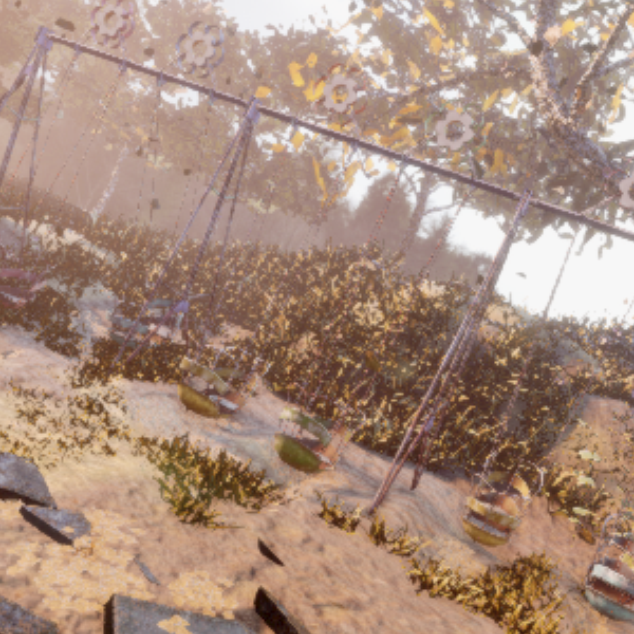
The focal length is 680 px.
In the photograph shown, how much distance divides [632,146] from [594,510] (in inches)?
697

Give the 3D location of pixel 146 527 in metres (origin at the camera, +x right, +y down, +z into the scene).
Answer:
(-1.98, 2.49, 7.79)

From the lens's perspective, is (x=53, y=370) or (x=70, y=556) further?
(x=53, y=370)

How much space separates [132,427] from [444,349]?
33.5 ft

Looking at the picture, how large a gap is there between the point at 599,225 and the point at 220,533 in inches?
324

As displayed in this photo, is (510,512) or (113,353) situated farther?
(113,353)

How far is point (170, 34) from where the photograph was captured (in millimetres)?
60055

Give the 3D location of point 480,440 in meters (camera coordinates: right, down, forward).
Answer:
(4.36, 3.32, 17.39)

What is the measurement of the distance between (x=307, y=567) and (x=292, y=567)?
248 mm

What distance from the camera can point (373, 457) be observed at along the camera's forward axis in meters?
15.5

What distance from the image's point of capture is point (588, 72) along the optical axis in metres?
21.6

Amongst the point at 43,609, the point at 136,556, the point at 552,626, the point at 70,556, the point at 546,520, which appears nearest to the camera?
the point at 43,609

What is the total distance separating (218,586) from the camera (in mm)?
7043

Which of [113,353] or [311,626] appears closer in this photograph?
[311,626]

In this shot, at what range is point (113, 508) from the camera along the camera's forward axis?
313 inches

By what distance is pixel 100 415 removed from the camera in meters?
11.1

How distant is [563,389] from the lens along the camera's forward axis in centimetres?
1906

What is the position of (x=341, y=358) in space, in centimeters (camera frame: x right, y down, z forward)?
(72, 124, 1880)

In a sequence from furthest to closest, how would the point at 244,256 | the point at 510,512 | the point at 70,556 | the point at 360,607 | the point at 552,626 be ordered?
the point at 244,256 > the point at 510,512 > the point at 552,626 > the point at 360,607 > the point at 70,556

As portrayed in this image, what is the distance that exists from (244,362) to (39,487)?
1206cm

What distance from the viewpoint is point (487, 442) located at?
56.9 feet

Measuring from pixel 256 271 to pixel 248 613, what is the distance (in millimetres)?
24895

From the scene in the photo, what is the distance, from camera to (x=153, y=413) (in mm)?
12625
